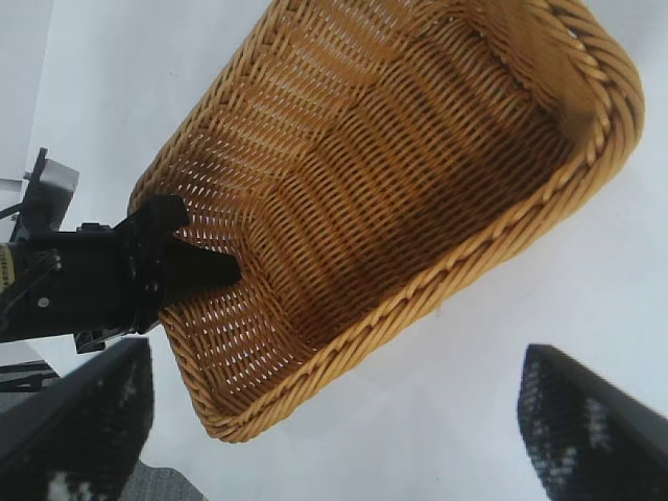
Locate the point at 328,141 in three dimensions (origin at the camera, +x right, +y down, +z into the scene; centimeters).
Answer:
(-0.6, -6.7, 36.9)

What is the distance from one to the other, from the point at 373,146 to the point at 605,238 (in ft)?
0.48

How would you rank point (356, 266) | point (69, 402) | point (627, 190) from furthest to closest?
point (356, 266) → point (627, 190) → point (69, 402)

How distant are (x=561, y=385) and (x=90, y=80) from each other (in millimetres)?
586

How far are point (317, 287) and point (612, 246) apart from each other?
7.07 inches

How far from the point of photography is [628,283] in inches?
10.45

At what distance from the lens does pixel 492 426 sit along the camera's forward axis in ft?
0.97

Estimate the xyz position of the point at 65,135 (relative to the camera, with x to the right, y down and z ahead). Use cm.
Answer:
(-29.6, -11.2, 58.7)

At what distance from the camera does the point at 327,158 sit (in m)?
0.37

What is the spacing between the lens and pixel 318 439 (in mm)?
363

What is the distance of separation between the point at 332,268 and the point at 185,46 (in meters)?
0.26

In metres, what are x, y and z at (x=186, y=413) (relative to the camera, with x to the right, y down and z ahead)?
(-0.124, 0.144, 0.443)

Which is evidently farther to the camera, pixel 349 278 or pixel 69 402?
pixel 349 278

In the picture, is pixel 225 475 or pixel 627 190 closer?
pixel 627 190

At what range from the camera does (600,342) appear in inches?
10.63

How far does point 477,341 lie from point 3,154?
0.60m

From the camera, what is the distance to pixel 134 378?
10.8 cm

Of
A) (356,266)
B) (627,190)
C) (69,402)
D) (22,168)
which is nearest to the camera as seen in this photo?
(69,402)

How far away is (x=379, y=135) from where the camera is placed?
346 mm

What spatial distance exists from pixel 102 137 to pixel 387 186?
34.4 cm

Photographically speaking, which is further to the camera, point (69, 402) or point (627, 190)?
point (627, 190)

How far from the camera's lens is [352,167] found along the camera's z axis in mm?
356

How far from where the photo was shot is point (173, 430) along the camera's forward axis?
0.45m
